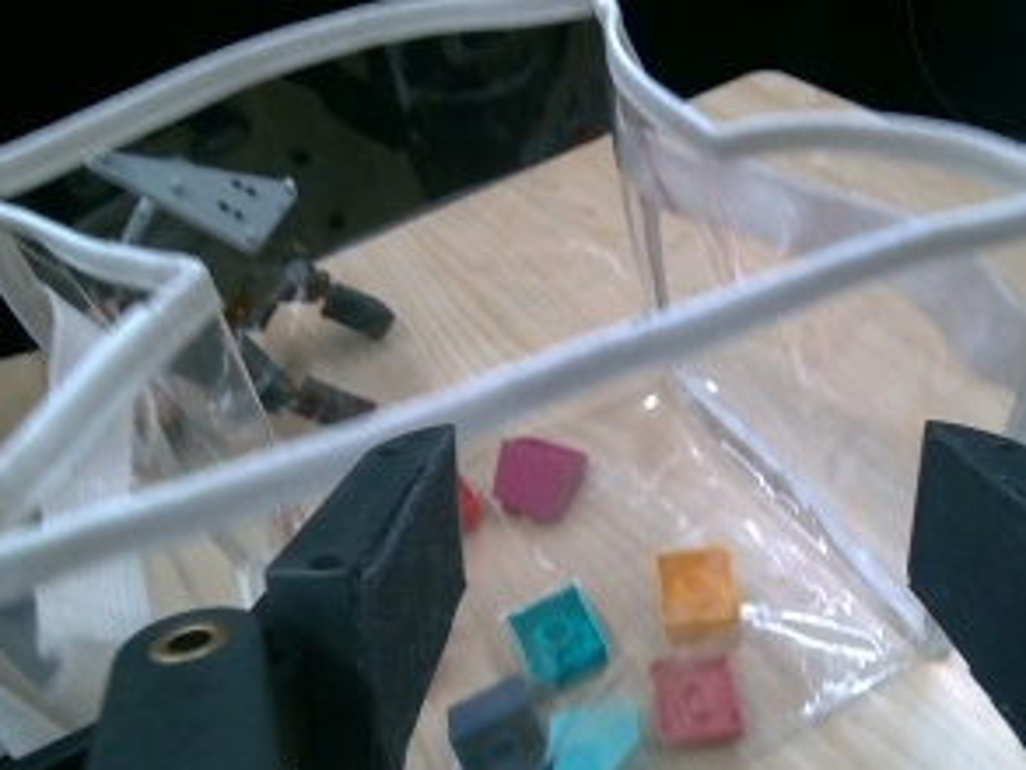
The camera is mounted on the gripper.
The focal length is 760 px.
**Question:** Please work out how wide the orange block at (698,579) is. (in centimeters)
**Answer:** Approx. 3.3 cm

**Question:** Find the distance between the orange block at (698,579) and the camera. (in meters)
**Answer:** Approx. 0.312 m

